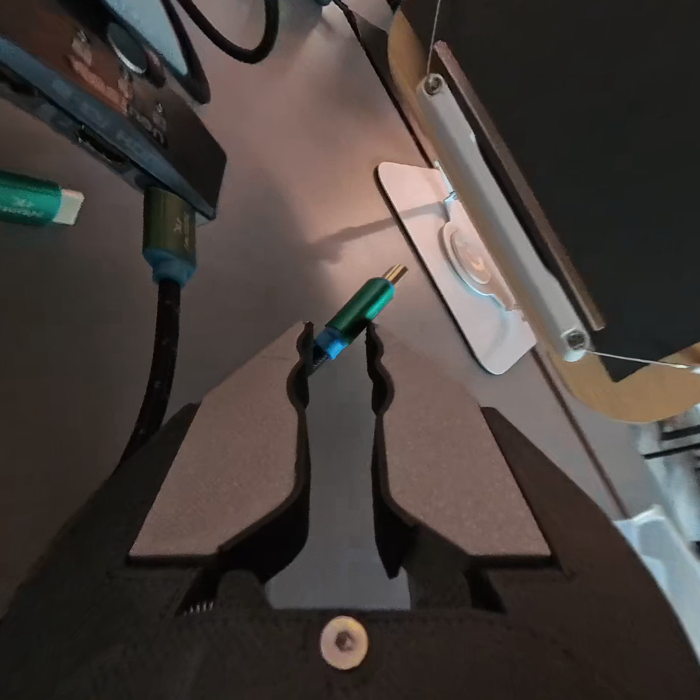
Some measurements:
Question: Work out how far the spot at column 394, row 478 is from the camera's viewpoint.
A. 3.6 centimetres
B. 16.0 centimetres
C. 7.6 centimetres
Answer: C

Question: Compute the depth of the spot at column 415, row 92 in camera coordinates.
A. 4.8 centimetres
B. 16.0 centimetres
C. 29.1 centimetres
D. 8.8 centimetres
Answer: C

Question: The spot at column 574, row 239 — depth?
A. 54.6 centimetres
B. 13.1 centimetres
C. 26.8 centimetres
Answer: C

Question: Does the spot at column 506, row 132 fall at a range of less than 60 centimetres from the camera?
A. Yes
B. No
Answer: A

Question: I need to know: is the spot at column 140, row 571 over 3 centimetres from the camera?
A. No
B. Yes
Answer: B

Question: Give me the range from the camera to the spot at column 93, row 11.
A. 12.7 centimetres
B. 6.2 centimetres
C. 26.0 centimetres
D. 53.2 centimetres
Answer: A

